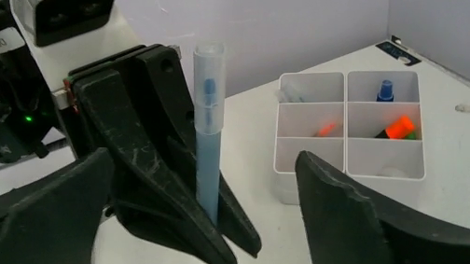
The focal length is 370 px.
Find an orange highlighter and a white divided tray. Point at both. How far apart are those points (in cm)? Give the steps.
Orange highlighter: pixel (403, 127), depth ≈ 48.5 cm
White divided tray: pixel (335, 104), depth ≈ 51.7 cm
Difference in the image plane ≈ 8.7 cm
Depth difference = 51.7 − 48.5 = 3.2 cm
Straight-line distance = √(difference in the image plane² + depth difference²) = √(8.7² + 3.2²) = 9.3 cm
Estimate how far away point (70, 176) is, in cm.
11.1
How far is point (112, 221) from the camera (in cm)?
58.4
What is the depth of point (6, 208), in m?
0.085
